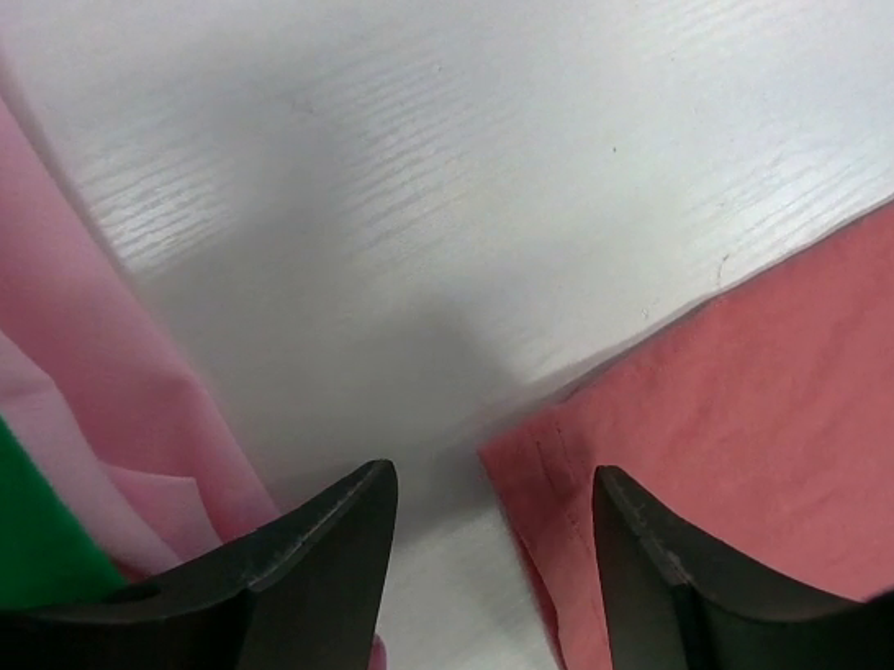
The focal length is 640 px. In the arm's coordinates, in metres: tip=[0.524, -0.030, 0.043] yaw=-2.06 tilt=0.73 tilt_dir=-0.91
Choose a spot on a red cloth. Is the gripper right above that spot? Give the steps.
Red cloth: pixel (845, 416)
Where the gripper would land: (482, 465)
Error right in the picture ~ 0.114 m
Error up in the picture ~ 0.003 m
Picture right, in the arm's axes = (cos(yaw), sin(yaw)) = (cos(-2.06), sin(-2.06)) = (-0.470, -0.883)
Picture up, in the arm's axes = (-sin(yaw), cos(yaw)) = (0.883, -0.470)
Move = error right * picture right + error up * picture up = 0.114 * (-0.470, -0.883) + 0.003 * (0.883, -0.470) = (-0.051, -0.102) m
Goal = tip + move = (0.524, -0.030) + (-0.051, -0.102) = (0.473, -0.132) m
Distance to move = sqrt((-0.051)**2 + (-0.102)**2) = 0.114 m
Lined up (within 0.02 m)? 0.114 >= 0.02, so no
